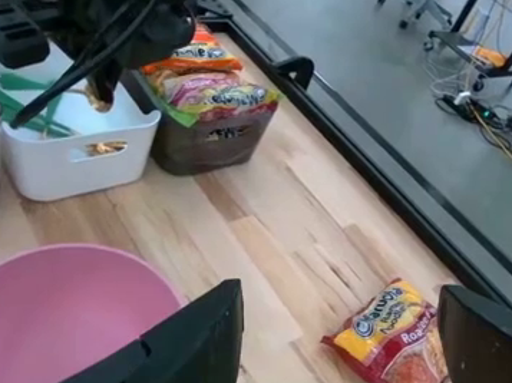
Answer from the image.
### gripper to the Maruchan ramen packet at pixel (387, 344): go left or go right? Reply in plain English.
To bring the tool in line with the Maruchan ramen packet at pixel (387, 344), nudge it right.

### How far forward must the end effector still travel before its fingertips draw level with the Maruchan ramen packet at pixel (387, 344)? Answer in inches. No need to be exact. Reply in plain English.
The gripper's remaining advance to be level with the Maruchan ramen packet at pixel (387, 344) is 10 in.

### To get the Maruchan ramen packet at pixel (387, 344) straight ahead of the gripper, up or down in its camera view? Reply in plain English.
To aim directly at the Maruchan ramen packet at pixel (387, 344), the end effector must shift, in its own camera frame, down.

